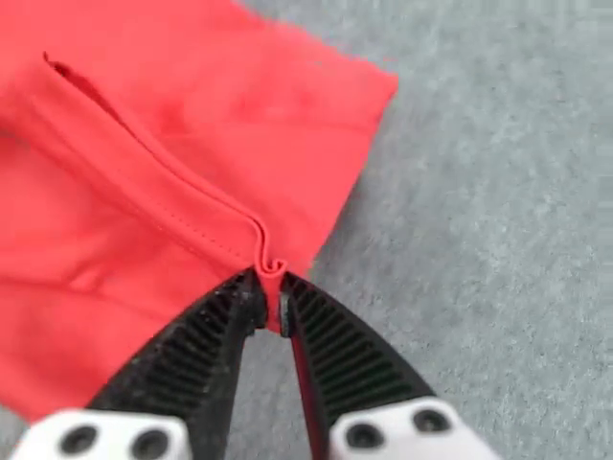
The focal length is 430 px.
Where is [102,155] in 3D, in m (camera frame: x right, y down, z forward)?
(-0.076, -0.026, 0.169)

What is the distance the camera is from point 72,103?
6.61 inches

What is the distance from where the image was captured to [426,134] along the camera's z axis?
26.8 cm

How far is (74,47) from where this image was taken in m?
0.197

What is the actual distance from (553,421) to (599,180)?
0.176 m

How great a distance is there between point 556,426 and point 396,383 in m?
0.289

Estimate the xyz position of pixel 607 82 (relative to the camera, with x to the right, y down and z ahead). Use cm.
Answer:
(23.1, -10.6, 32.6)

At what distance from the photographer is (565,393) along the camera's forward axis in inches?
12.08

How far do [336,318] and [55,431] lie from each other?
0.063 metres

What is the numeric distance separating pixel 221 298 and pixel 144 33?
0.153 meters

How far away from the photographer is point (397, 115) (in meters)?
0.261

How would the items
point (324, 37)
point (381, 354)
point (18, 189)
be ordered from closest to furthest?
point (381, 354), point (18, 189), point (324, 37)

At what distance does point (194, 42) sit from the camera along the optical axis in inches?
8.46

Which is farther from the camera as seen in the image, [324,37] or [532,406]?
[532,406]

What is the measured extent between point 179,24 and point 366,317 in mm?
184

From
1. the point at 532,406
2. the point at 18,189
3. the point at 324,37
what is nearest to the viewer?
the point at 18,189

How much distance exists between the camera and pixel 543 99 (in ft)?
0.997

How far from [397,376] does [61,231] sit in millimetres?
154

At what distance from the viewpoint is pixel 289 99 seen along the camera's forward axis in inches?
8.53

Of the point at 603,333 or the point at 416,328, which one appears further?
the point at 603,333

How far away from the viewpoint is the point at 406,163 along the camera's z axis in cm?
26.2

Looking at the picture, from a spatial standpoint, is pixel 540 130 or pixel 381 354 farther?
pixel 540 130

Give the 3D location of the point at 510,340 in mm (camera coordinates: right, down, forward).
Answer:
(138, 77, 288)
